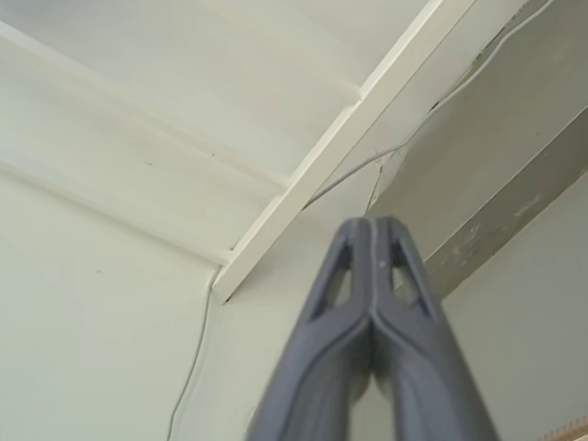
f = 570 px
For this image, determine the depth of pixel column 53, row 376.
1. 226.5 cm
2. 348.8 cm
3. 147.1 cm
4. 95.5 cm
4
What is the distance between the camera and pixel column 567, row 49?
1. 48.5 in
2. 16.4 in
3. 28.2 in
3
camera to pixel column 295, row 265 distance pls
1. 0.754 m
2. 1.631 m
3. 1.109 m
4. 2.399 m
3
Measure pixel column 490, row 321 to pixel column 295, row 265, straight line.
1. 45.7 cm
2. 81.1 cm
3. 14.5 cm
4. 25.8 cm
1
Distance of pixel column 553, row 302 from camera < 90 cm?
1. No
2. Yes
2
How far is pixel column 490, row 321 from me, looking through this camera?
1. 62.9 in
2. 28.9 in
2
